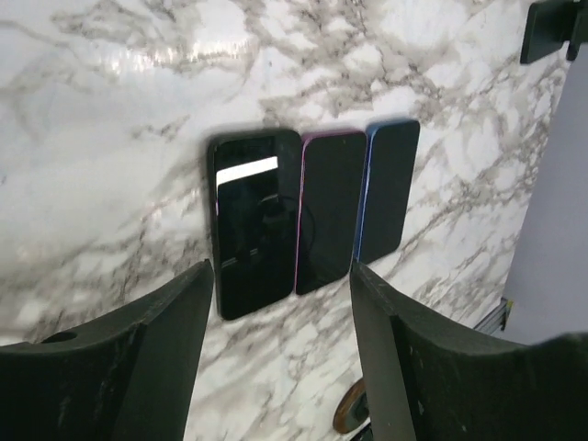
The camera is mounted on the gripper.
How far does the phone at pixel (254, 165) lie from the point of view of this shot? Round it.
Approx. 24 centimeters
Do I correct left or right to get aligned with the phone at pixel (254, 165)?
Left
